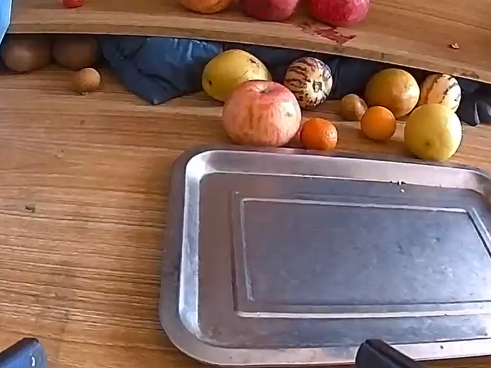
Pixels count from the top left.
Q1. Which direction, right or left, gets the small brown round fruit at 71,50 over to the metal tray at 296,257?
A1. right

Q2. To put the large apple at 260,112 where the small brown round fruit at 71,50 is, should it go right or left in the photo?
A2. left

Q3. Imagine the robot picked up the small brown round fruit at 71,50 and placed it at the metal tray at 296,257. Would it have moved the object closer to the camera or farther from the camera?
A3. closer

